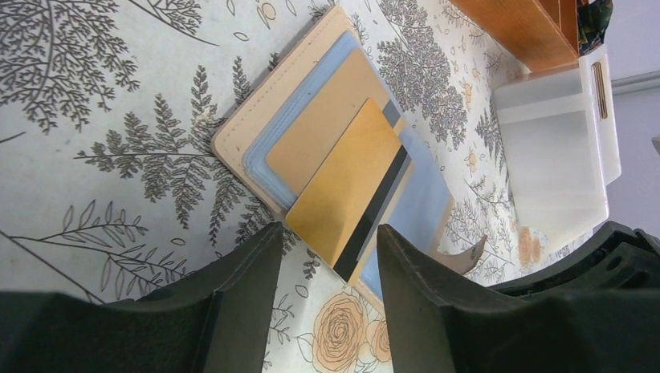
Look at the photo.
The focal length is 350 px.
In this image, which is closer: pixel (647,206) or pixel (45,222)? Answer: pixel (45,222)
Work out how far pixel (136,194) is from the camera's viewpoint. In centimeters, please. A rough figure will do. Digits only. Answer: 12
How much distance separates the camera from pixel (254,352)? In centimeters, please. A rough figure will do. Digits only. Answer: 10
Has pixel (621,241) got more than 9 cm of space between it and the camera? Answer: yes
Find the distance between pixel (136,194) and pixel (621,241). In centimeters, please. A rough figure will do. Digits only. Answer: 21
